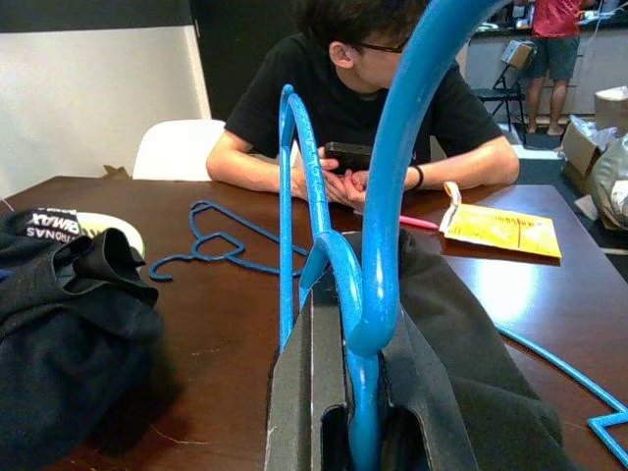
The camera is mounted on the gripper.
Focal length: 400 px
[request] Give me the range from the camera to pixel (198, 399).
[reply] 13.0 in.
[request] Let me know the depth of pixel (454, 210).
[reply] 22.9 in.
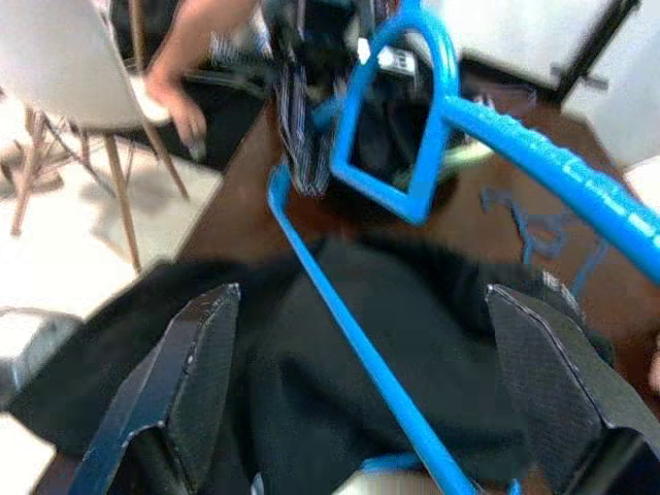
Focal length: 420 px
[request] Give me the range from the camera to pixel (580, 422).
[reply] 2.7 in.
[request] Let me know the depth of pixel (593, 398).
[reply] 2.7 in.
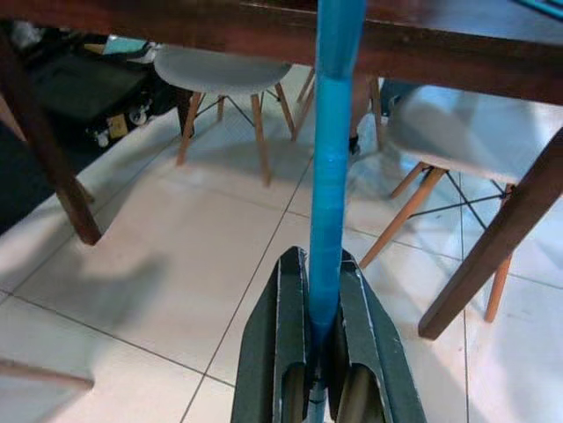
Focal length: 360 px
[request] Give me the range from the camera to the blue bar near (330, 168).
[reply] 2.7 in.
[request] Let me know the depth of pixel (169, 34).
[reply] 22.6 in.
